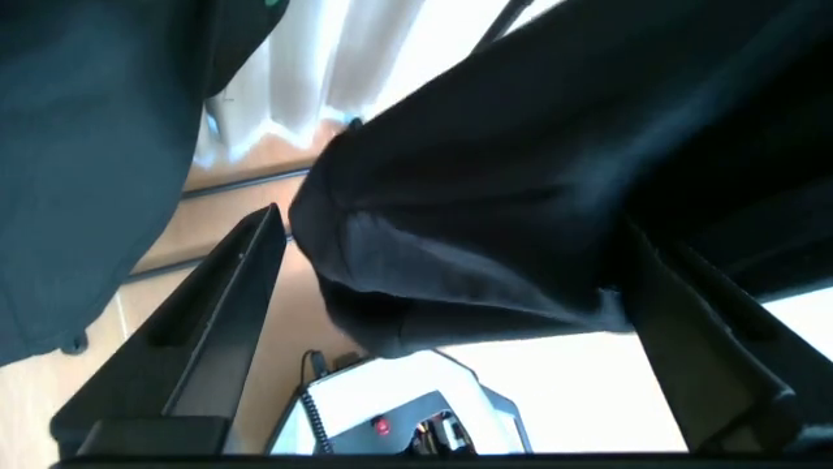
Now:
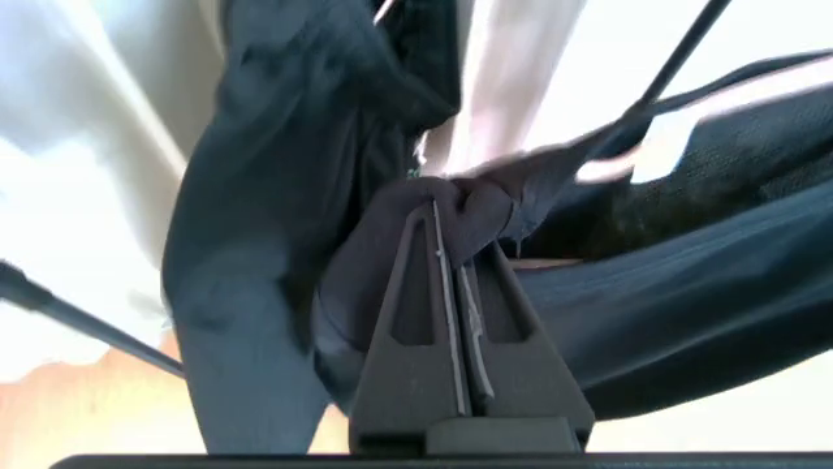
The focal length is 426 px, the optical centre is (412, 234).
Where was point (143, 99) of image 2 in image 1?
out of view
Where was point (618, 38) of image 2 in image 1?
out of view
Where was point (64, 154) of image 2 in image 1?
out of view
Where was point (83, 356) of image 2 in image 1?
out of view
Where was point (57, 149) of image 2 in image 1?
out of view
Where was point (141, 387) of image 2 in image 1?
out of view
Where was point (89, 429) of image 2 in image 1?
out of view
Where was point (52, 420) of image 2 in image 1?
out of view
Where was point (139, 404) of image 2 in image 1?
out of view
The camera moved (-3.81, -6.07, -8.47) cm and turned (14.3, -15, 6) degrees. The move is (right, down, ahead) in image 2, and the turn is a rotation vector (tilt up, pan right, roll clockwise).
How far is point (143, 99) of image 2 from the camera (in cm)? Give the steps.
In image 1: out of view, so can't triangulate
Depth by eye ≈ 50.3 cm
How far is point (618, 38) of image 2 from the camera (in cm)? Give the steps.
In image 1: out of view, so can't triangulate
Depth by eye ≈ 65.4 cm
